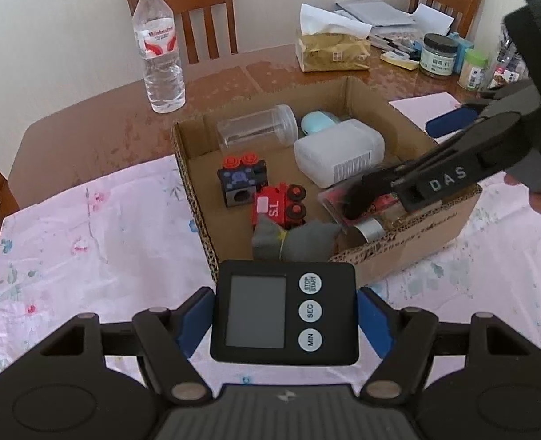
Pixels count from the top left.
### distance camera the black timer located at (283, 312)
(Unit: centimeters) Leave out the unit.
13.6

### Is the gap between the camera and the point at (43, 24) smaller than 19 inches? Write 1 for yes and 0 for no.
0

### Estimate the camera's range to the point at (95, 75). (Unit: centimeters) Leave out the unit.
109.4

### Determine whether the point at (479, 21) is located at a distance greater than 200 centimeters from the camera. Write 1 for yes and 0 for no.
0

